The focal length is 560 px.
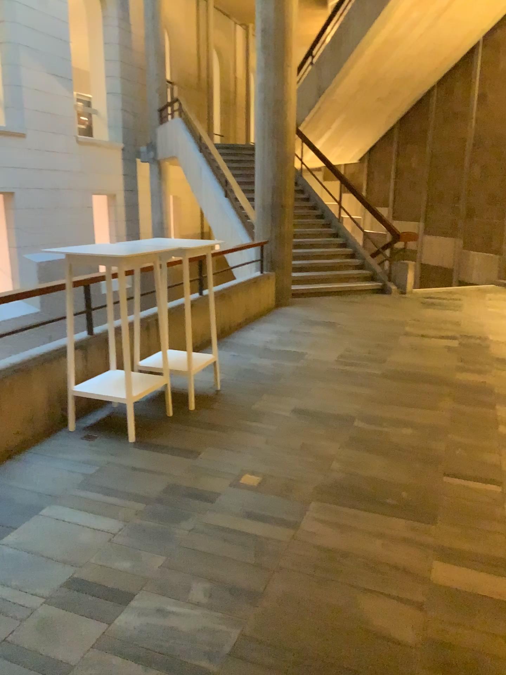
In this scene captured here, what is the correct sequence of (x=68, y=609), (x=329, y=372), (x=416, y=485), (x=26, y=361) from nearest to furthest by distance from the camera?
(x=68, y=609) → (x=416, y=485) → (x=26, y=361) → (x=329, y=372)

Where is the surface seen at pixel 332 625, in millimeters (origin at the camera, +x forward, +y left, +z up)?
(2025, -290, -1067)

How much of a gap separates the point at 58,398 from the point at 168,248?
1256 millimetres

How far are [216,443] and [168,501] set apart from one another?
2.34 feet

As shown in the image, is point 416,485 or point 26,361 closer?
point 416,485

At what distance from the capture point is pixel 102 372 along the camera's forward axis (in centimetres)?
412

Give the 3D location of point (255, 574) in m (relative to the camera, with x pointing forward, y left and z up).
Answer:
(2.28, -0.02, -1.00)

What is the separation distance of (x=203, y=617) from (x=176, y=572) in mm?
276

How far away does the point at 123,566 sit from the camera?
2.32m

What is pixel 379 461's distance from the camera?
3.28 metres

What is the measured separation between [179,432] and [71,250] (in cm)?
133

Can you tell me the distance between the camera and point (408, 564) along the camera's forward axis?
7.68 feet

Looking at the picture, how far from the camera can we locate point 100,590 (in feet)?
7.15

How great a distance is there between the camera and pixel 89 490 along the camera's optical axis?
293cm

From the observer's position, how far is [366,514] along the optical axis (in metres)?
2.72

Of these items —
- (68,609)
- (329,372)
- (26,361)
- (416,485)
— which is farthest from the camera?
(329,372)

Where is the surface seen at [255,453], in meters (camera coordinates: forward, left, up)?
(3.37, -0.02, -0.74)

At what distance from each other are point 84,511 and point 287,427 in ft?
4.87

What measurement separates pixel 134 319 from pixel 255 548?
197 cm

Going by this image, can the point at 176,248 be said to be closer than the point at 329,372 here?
Yes

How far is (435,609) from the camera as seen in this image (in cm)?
209

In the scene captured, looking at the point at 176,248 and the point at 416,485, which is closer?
the point at 416,485

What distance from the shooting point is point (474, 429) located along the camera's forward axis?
12.2 ft
